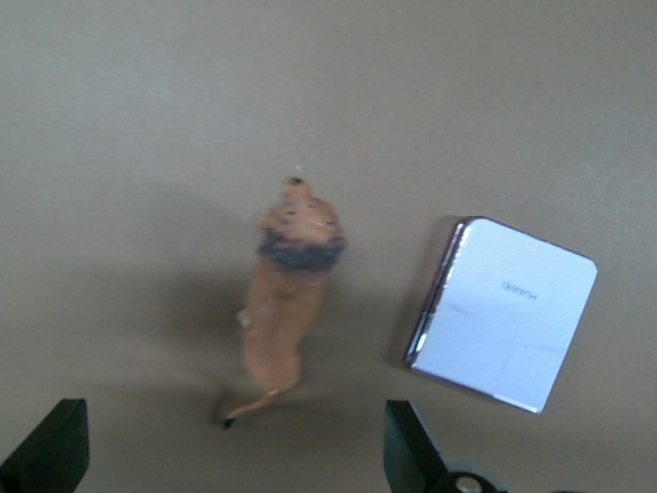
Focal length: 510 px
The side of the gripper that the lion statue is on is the right.
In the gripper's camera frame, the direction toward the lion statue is up.
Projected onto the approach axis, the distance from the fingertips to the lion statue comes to 44 mm.
